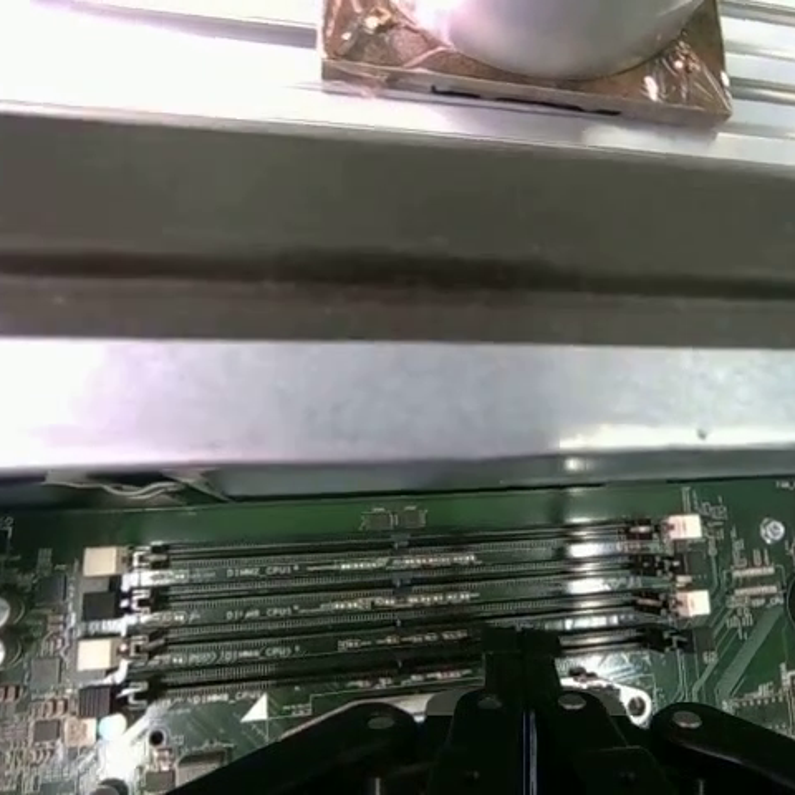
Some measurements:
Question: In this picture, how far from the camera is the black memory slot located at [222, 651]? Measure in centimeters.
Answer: 16.7 centimetres

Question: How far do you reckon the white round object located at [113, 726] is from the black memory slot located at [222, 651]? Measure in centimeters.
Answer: 2.8 centimetres

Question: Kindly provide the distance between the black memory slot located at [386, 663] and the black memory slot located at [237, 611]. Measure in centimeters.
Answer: 4.1 centimetres

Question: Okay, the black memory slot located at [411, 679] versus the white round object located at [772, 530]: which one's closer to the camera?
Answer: The black memory slot

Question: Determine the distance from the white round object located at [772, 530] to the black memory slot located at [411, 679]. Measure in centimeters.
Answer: 12.1 centimetres

